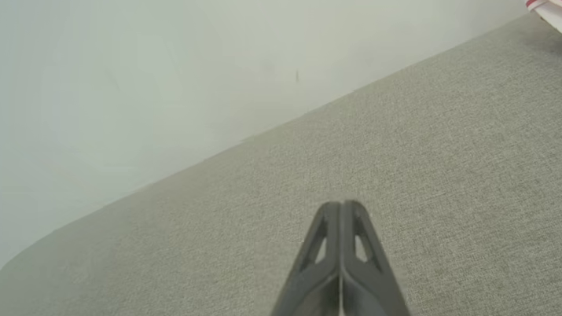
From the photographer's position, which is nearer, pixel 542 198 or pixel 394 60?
pixel 542 198

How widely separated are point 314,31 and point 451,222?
448mm

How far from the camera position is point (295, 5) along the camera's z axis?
0.584 meters

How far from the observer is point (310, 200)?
0.305 metres

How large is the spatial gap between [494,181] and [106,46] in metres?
0.619

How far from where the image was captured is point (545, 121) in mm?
234

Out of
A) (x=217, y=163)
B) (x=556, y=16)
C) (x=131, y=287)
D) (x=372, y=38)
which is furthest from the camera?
(x=372, y=38)

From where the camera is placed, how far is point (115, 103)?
711mm

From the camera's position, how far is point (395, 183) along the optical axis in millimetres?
265

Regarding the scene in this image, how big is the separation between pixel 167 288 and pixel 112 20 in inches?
18.55

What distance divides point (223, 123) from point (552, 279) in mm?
595

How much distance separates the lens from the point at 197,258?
326mm

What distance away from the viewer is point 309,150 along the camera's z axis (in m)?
0.378

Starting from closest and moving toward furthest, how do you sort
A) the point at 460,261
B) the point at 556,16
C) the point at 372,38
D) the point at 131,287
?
the point at 460,261 < the point at 556,16 < the point at 131,287 < the point at 372,38

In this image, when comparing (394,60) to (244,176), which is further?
(394,60)

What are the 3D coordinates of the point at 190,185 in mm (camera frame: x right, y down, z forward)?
(-102, 33, 471)

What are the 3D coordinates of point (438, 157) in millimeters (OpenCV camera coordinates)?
(112, -2, 262)

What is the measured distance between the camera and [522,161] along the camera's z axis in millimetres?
219

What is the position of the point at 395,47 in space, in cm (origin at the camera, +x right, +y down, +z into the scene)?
(17.4, -16.9, 58.4)

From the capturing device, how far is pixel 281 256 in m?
0.270

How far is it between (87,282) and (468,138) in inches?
14.92

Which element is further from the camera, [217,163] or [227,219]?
[217,163]

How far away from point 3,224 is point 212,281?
0.814 meters
